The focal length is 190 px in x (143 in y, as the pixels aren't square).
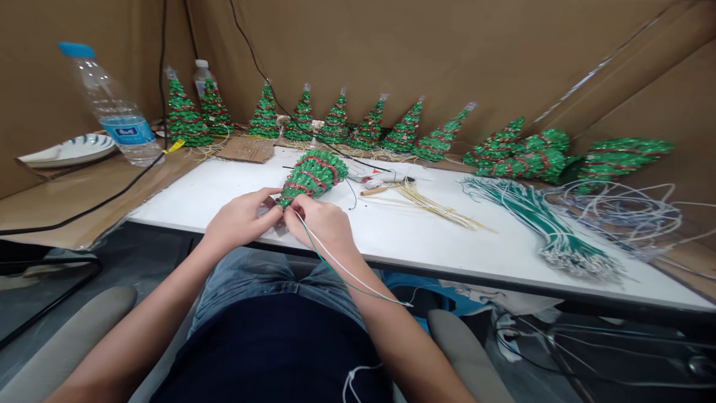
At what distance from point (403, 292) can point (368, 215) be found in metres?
0.798

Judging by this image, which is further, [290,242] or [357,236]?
[357,236]

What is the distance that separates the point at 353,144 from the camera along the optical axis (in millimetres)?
628

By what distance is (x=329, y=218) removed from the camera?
0.230 metres

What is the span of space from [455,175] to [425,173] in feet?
0.264

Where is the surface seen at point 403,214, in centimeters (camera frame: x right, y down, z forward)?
(7.3, 3.1, 38.0)

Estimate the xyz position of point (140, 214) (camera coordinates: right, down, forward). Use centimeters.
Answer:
(-30.8, 2.6, 19.8)

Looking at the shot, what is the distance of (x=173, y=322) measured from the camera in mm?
169

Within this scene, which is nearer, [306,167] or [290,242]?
[290,242]

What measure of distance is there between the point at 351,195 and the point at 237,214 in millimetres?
231

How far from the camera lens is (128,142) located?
0.228 m

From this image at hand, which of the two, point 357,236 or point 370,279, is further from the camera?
point 357,236

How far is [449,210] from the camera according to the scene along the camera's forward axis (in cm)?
42.0

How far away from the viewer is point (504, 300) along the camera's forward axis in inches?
21.73

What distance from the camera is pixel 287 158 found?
46.6cm

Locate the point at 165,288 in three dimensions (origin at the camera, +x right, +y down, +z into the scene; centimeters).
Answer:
(-21.1, 13.1, 16.1)

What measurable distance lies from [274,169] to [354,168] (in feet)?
0.596

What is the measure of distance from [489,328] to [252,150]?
1.252 meters

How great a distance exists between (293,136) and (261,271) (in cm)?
51.8

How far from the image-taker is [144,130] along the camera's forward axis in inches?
9.28

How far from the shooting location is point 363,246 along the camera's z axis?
28.9 cm
